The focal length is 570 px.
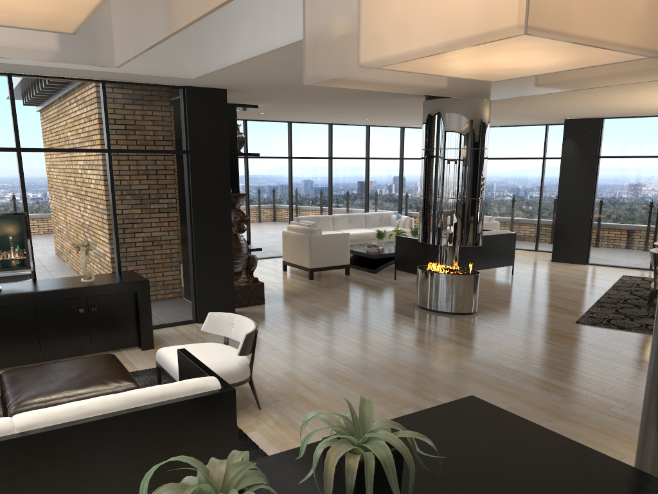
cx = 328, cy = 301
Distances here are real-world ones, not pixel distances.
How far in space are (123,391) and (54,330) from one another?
84.5 inches

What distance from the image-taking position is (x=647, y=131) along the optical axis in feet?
33.2

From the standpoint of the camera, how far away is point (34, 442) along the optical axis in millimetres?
2476

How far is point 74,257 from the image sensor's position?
241 inches

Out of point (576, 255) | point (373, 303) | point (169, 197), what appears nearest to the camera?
point (169, 197)

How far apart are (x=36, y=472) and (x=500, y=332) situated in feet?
17.2

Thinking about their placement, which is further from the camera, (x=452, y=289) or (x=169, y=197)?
(x=452, y=289)

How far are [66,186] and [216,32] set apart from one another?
7.41 ft

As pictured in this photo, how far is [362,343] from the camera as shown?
243 inches

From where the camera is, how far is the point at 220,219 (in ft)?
22.3

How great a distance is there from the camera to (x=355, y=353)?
5844mm

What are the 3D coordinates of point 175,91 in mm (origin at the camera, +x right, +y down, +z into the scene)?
(-1712, -2341, 6337)

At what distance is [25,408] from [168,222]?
11.4 feet

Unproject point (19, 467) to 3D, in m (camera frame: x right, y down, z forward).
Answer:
(-1.34, 0.72, 2.46)

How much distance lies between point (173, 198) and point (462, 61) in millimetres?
5921

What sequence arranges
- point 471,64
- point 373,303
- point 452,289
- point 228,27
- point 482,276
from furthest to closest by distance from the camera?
point 482,276 > point 373,303 > point 452,289 > point 228,27 > point 471,64

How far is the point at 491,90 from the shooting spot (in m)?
1.41

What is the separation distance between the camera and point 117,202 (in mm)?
6239

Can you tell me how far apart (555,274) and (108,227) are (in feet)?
24.7

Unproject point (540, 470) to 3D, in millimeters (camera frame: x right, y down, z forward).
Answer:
(583, 465, 1561)

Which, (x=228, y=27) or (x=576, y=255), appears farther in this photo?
(x=576, y=255)

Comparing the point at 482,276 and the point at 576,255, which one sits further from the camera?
the point at 576,255

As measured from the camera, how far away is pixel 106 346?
5789mm
